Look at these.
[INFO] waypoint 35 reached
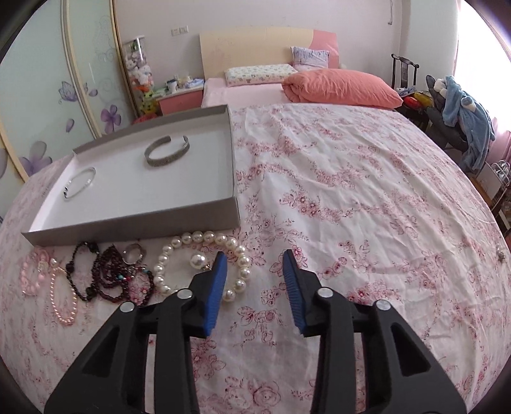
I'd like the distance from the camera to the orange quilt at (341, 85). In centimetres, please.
The camera is 86.2 cm from the orange quilt at (341, 85).
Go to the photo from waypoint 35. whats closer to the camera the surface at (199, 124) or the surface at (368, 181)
That's the surface at (368, 181).
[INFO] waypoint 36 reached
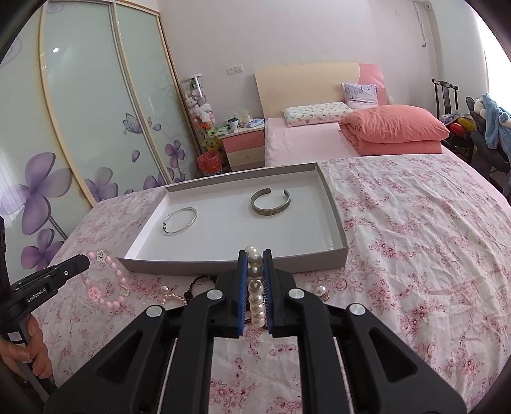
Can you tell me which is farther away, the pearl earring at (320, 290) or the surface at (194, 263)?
The surface at (194, 263) is further.
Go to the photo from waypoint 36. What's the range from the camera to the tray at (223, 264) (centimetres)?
The tray at (223, 264) sits about 21.0 cm away.
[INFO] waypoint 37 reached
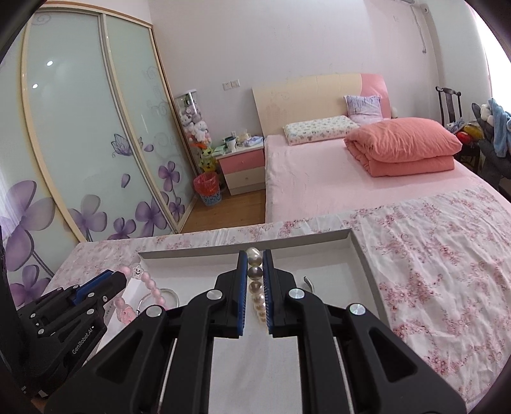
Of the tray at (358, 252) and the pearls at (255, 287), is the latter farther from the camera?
No.
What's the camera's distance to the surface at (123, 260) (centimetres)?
Roughly 33.2 cm from the viewpoint.
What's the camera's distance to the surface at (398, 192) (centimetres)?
Roughly 76.1 cm from the viewpoint.
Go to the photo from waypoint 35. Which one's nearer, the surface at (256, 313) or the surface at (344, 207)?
The surface at (256, 313) is closer.
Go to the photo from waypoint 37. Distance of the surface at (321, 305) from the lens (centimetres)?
That's 6.8 cm.
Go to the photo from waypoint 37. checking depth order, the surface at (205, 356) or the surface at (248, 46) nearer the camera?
The nearer one is the surface at (205, 356).
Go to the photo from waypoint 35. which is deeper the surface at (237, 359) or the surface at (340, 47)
The surface at (340, 47) is the more distant one.
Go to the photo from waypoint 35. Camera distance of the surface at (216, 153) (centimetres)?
It's 23.3 cm away.
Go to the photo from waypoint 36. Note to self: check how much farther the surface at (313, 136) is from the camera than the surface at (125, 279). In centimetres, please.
That's about 113.4 cm.
